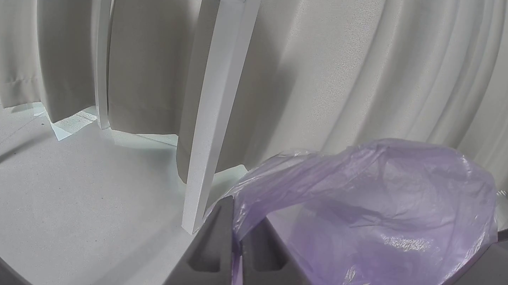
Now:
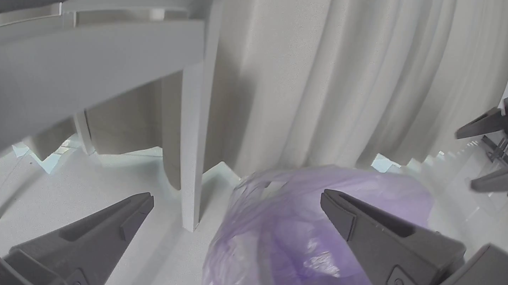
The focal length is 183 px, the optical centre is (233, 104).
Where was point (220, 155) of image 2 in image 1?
[240, 156]
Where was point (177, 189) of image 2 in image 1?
[184, 181]
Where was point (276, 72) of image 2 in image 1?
[321, 63]
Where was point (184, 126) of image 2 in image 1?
[206, 89]
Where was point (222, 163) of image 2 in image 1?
[240, 167]
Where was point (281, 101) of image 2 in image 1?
[323, 98]
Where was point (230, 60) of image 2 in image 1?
[270, 46]
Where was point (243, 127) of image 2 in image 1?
[273, 125]
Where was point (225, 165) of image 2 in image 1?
[244, 169]
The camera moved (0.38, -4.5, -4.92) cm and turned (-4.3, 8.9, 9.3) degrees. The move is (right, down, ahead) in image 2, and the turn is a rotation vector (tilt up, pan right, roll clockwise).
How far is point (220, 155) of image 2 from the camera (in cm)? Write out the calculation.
Match in image 1: (240, 156)
Lens distortion: small
With the camera's turn undone = (240, 156) rotated by (4.3, -8.9, -9.3) degrees = (219, 142)
Shift in y = 142 - 155 = -13 px
Pixels from centre = 142 - 104 = 38 px
Depth = (focal length * move down - pixels from centre * move ahead) / shift = (183 * (-4.5) - 38 * (-4.92)) / (-13) = (-823.5 - (-186.96)) / (-13) = -636.54 / (-13) = 49.0 cm
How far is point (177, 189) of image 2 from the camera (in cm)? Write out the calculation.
Match in image 1: (184, 181)
Lens distortion: too large to triangulate
Depth by eye: about 40.2 cm
